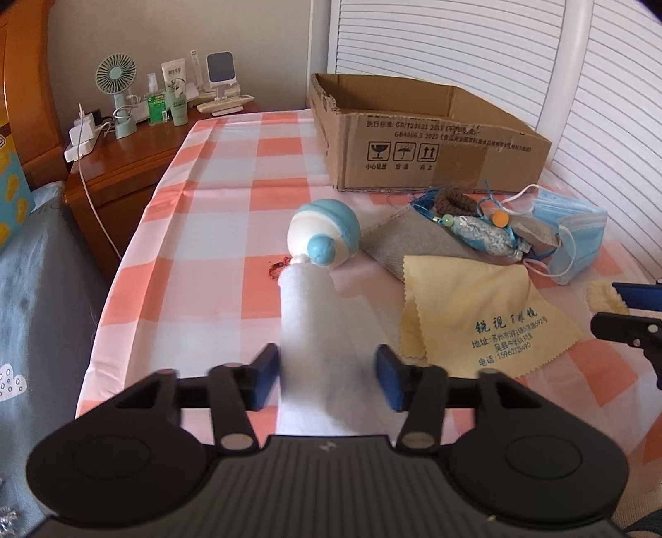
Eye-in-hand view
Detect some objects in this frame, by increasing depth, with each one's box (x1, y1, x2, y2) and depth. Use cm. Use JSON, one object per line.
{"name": "yellow cleaning cloth", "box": [400, 256, 582, 378], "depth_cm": 17.6}
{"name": "blue and white ball", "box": [287, 199, 360, 269], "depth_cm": 18.3}
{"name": "gray cloth", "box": [509, 215, 560, 256], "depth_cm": 19.4}
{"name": "blue face mask", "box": [524, 187, 608, 285], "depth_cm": 21.1}
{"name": "brown hair tie", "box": [268, 255, 292, 280], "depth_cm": 21.3}
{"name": "gray cloth", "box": [360, 204, 504, 281], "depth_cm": 22.6}
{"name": "cardboard box", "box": [310, 74, 551, 192], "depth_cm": 23.8}
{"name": "brown hair tie", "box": [434, 189, 477, 216], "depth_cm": 26.3}
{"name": "small green fan", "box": [96, 53, 137, 139], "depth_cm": 45.5}
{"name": "white tube", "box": [162, 58, 187, 97], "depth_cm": 47.9}
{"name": "green bottle", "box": [166, 79, 188, 126], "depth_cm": 52.2}
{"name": "green bottle", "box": [146, 73, 168, 126], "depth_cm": 55.8}
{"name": "white phone stand", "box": [206, 51, 240, 100], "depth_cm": 56.6}

